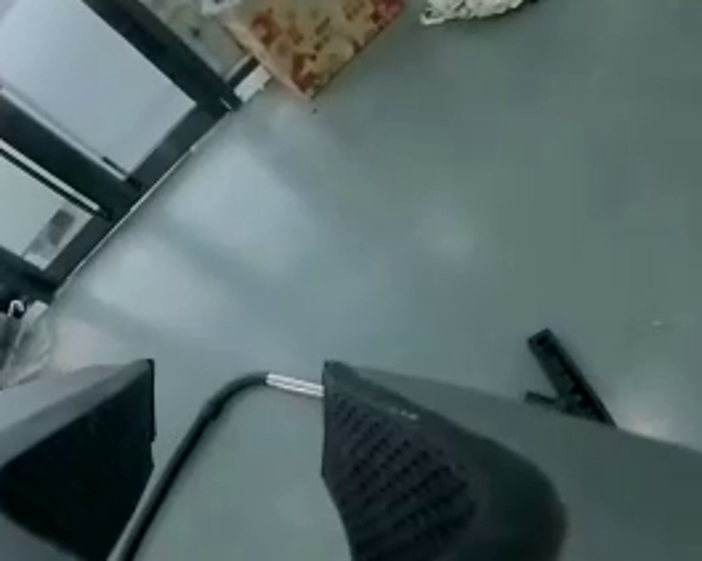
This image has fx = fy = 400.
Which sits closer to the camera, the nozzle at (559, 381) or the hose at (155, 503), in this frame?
That's the nozzle.

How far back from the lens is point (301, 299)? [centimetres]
Roughly 109.7 cm from the viewpoint.

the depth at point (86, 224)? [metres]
Approximately 1.825 m.

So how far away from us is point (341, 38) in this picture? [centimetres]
Roughly 138.8 cm from the viewpoint.

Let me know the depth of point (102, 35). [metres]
It's roughly 1.289 m from the lens.

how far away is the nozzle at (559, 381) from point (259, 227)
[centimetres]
approx 96.9 cm

